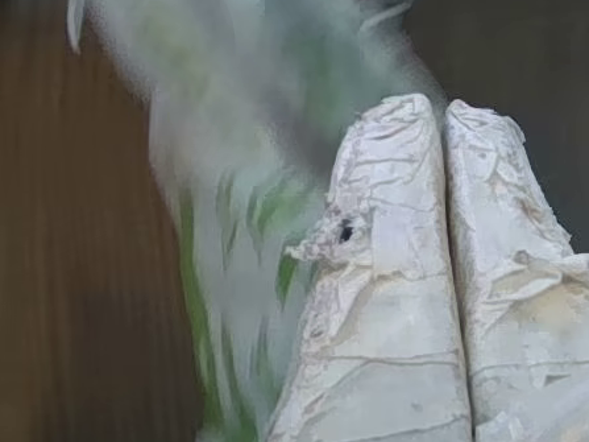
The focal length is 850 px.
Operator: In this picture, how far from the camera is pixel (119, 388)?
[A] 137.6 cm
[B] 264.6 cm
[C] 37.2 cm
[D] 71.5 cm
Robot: [D]
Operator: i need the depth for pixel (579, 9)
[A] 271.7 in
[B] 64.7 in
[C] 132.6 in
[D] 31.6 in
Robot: [D]
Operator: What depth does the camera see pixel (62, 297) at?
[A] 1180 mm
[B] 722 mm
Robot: [B]
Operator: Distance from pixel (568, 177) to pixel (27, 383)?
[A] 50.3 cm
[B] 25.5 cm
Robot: [A]
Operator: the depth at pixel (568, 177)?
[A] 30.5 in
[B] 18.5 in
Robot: [A]
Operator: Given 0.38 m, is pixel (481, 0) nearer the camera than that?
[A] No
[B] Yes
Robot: [A]
